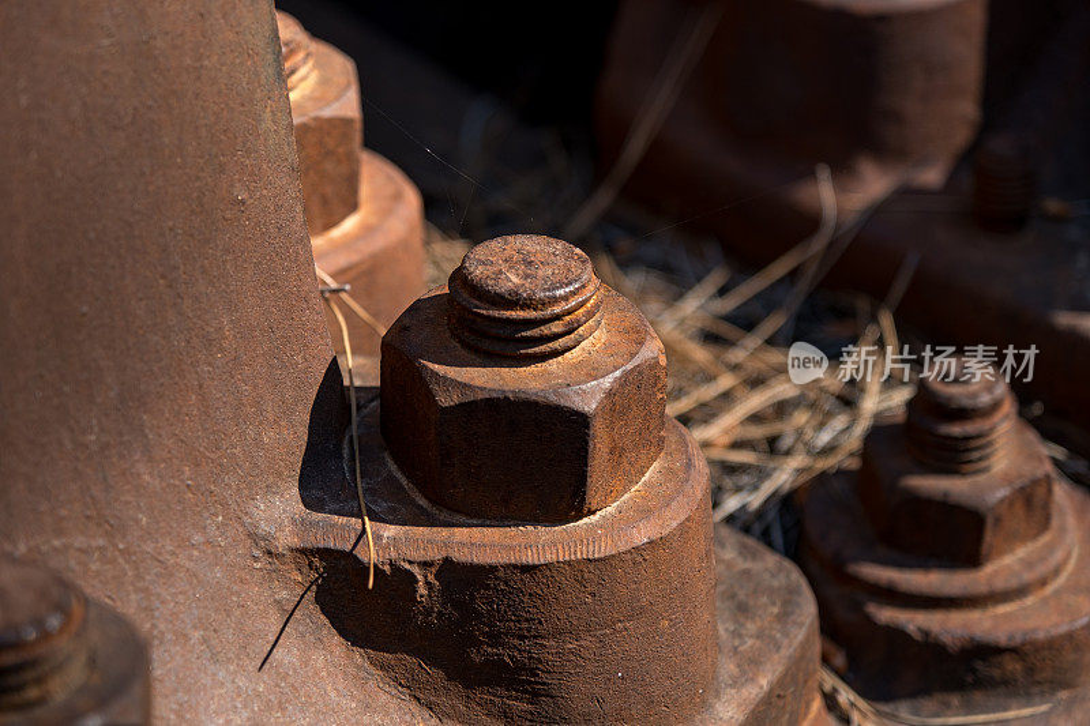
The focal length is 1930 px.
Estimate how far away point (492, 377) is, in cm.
32.4
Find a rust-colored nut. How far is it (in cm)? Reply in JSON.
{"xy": [523, 386], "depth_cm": 32.2}
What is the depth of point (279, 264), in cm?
32.6
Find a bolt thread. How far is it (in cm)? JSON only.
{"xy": [525, 297], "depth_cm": 32.0}
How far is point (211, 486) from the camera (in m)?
0.32
